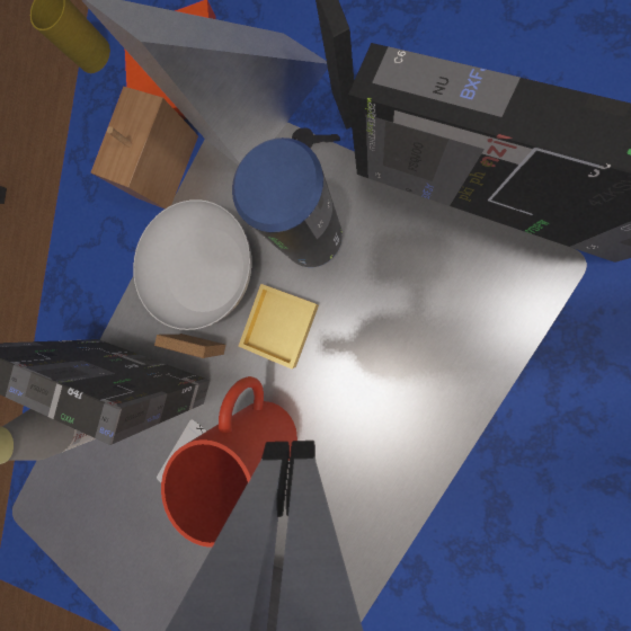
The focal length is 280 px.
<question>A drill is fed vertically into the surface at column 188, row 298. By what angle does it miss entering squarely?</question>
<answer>About 0 deg</answer>
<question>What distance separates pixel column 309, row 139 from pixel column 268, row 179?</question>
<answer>About 16 centimeters</answer>
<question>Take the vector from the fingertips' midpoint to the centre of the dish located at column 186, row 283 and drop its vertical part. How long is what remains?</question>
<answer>About 20 centimeters</answer>
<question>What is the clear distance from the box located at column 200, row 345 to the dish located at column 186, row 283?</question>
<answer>About 1 centimeter</answer>
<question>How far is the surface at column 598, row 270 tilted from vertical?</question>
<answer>About 90 deg</answer>
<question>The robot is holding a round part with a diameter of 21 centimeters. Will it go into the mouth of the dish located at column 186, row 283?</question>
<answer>No</answer>
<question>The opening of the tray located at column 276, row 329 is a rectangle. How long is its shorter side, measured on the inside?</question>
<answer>About 6 centimeters</answer>
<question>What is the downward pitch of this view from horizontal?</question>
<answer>About 78 deg</answer>
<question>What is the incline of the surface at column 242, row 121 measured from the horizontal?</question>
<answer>About 90 deg</answer>
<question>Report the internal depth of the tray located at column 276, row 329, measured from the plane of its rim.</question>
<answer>About 1 centimeter</answer>
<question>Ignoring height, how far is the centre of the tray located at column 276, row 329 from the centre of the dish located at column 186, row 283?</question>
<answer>About 12 centimeters</answer>
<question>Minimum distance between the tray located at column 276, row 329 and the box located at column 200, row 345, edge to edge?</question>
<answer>About 2 centimeters</answer>
